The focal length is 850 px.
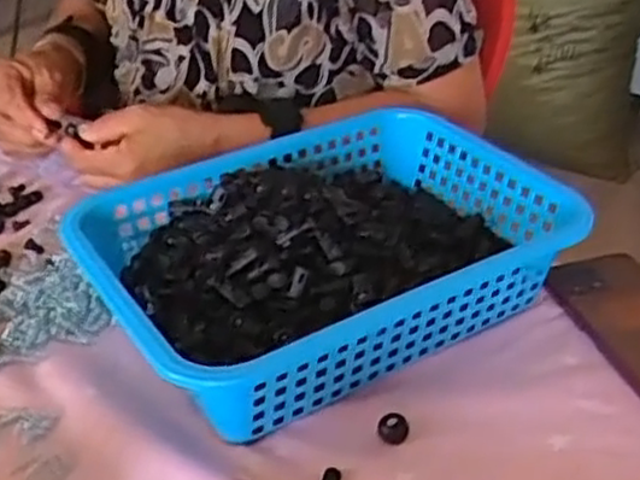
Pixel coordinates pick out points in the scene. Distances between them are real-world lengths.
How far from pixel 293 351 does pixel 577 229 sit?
8.06 inches

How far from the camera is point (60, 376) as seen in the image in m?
0.536

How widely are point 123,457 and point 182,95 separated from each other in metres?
0.415

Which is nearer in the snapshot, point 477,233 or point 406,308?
point 406,308

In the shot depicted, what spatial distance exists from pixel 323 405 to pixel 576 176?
56.26 inches

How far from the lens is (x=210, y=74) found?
30.27 inches

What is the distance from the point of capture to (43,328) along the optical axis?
57.6 cm

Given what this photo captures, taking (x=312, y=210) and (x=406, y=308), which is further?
(x=312, y=210)

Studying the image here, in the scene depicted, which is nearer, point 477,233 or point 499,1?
point 477,233

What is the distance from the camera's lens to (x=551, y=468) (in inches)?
18.36

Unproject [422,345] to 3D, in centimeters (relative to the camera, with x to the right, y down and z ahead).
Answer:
(6.4, 6.6, 52.4)

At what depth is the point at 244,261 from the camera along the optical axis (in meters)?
0.522

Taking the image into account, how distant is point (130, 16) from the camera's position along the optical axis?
2.714 ft

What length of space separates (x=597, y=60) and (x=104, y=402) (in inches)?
56.83

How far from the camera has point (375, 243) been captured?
1.850 ft

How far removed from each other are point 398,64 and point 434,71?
0.032m

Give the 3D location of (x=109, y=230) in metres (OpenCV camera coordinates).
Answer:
(-0.141, -0.006, 0.576)

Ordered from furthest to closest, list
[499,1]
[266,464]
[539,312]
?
1. [499,1]
2. [539,312]
3. [266,464]

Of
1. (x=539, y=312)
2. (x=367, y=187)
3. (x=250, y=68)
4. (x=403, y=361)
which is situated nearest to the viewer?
(x=403, y=361)

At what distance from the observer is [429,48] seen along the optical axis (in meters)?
0.729

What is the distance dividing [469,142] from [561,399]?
0.211 m

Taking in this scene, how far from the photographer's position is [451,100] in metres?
0.760

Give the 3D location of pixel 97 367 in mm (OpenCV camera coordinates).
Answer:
(-141, 81, 545)
